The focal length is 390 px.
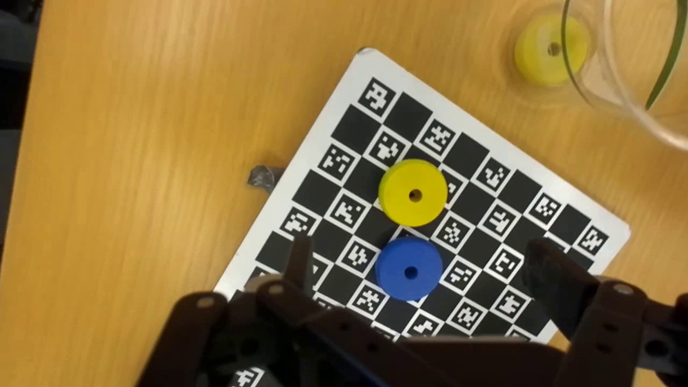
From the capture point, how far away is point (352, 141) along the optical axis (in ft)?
0.68

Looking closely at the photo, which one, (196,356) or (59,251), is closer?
(196,356)

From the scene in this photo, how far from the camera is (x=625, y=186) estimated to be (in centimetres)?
24.3

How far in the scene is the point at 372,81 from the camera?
20.2cm

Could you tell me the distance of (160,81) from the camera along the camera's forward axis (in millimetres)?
216

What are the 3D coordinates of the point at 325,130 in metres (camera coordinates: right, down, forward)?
(-0.011, -0.034, 0.205)

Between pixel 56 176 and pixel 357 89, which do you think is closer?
pixel 357 89

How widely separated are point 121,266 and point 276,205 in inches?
4.22

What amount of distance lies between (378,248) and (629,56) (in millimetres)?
182

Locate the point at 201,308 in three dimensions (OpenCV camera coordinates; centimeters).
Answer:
(-3.8, 3.0, 10.3)

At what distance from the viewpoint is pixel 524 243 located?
235 mm

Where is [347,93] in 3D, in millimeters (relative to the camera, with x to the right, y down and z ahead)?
(1, -53, 202)

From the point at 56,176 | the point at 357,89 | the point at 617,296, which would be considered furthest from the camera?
the point at 56,176

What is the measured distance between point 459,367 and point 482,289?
165mm

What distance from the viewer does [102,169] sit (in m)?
0.22

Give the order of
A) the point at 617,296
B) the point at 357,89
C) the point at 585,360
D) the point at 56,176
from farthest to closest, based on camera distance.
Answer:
1. the point at 56,176
2. the point at 357,89
3. the point at 617,296
4. the point at 585,360

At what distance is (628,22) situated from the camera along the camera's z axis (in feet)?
0.73

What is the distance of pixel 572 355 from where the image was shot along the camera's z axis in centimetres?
8.1

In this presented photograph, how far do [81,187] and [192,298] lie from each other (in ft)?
0.54

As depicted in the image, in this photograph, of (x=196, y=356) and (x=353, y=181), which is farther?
(x=353, y=181)

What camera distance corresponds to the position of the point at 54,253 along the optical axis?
23.3 cm

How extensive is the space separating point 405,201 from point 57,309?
0.721 feet

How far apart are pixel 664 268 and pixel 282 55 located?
0.28 m
